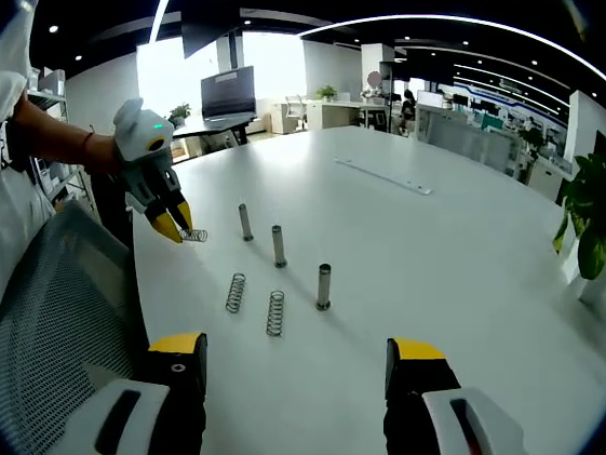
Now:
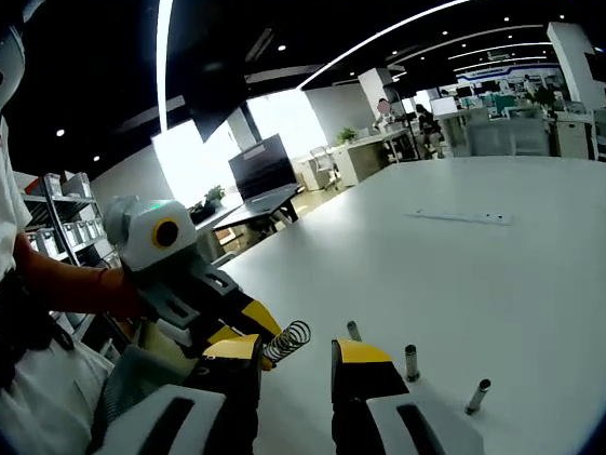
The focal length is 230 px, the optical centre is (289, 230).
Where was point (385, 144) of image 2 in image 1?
[361, 113]
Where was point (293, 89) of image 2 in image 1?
[292, 34]
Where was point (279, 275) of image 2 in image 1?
[211, 179]
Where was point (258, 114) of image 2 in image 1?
[249, 47]
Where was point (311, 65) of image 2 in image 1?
[319, 19]
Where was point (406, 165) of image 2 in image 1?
[368, 131]
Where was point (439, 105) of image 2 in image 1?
[425, 97]
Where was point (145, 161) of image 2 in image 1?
[123, 68]
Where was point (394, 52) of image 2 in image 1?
[407, 37]
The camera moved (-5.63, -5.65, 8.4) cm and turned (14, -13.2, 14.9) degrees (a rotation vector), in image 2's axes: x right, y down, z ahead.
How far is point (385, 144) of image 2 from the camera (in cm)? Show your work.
Match in image 1: (361, 113)
Lens distortion: too large to triangulate
Depth by eye: about 385.1 cm
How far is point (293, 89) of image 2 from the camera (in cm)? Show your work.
Match in image 1: (292, 34)
Lens distortion: too large to triangulate
Depth by eye: about 462.2 cm
